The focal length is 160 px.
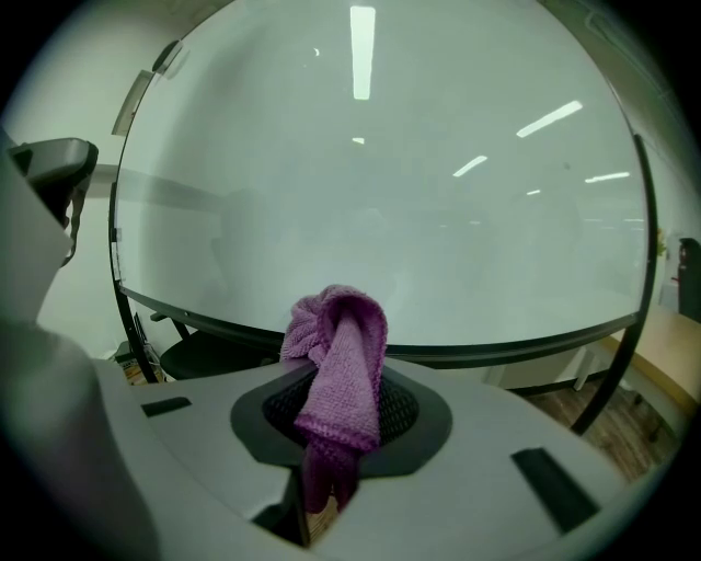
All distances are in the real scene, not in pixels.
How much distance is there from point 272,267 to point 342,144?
365mm

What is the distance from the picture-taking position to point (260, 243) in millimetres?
407

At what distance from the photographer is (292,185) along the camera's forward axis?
0.370 m

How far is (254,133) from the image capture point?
359mm

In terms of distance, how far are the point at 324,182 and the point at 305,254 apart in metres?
0.183

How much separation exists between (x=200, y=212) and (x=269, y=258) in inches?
12.22

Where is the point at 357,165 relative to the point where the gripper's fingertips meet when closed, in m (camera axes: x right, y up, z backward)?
(0.037, 0.310, -0.244)

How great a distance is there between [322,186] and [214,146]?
442 mm

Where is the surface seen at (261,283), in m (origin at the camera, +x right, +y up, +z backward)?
(-0.233, -0.026, -0.429)

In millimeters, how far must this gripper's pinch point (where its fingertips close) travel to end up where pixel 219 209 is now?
533

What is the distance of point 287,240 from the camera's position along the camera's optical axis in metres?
0.399

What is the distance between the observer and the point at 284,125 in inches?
13.72

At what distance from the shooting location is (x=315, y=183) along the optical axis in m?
0.365

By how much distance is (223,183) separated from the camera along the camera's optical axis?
0.390 meters

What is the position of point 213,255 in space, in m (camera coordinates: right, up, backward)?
(-0.408, 0.056, -0.430)

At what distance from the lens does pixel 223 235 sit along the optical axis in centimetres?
41.3

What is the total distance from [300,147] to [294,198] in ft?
0.463

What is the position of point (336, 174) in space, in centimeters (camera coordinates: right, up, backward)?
(-1.9, 23.6, -35.8)

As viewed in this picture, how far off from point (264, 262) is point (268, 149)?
312 mm

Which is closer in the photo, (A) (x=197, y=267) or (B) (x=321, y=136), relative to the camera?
(B) (x=321, y=136)

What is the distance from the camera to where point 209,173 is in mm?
391
